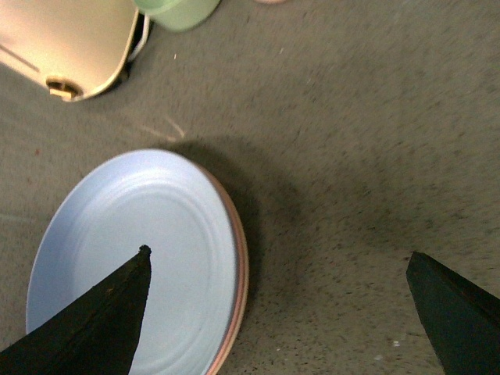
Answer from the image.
In the wrist cam, what up/down offset separates the end effector's pointing axis from the pink plate near x=241, y=265? 9 centimetres down.
Do I correct left or right to get aligned with the pink plate near x=241, y=265? Left.
side-to-side offset of the light blue plate near x=168, y=226 from fingertips 8 centimetres left.
